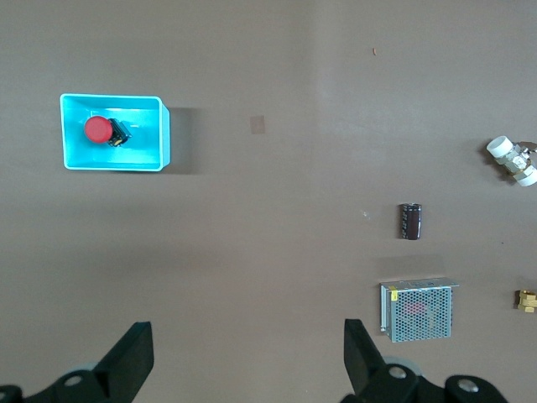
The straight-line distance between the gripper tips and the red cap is 421 millimetres.
